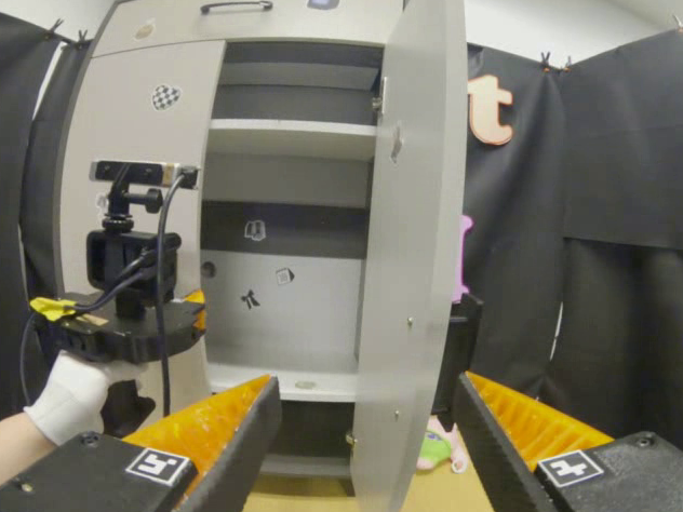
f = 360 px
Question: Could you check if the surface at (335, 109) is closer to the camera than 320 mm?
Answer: nope

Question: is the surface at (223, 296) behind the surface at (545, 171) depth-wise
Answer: nope

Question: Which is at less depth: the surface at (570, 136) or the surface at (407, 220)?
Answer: Going with the surface at (407, 220).

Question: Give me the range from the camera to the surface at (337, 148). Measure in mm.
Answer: Somewhere near 577 mm.

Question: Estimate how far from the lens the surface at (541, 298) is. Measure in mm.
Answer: 1087 mm from the camera.

